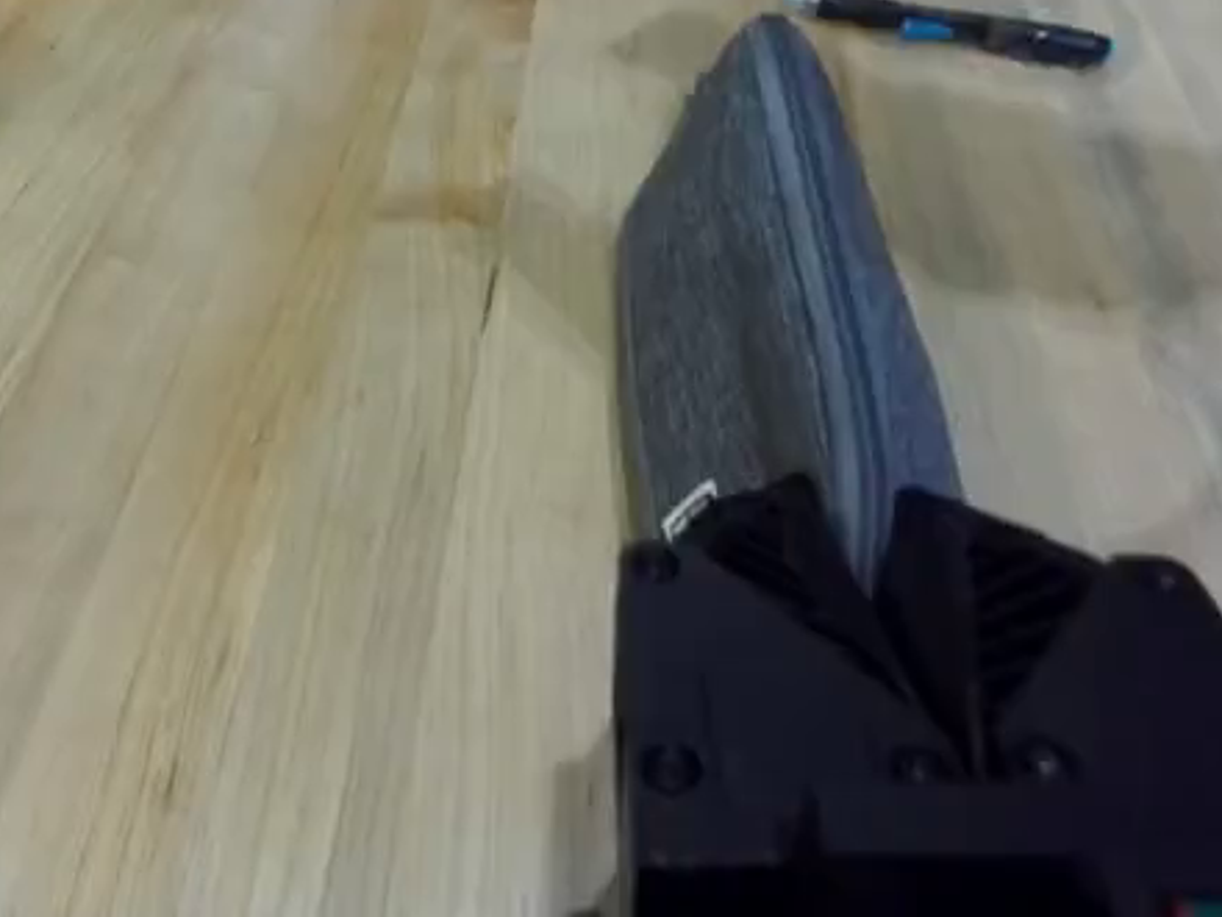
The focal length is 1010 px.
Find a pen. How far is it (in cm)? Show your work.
Pixel: (1023, 40)
Opposite edges: (786, 3), (1110, 53)
Size in the image = √((1110 - 786)² + (53 - 3)²) = 328 px
Real size ≈ 14.1 cm
Distance from the camera = focal length · real size / size in the image = 1010 · 14.1 / 328 = 43.4 cm
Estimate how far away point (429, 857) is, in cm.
22.9
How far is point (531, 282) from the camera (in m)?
0.343
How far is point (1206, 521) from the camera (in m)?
0.297
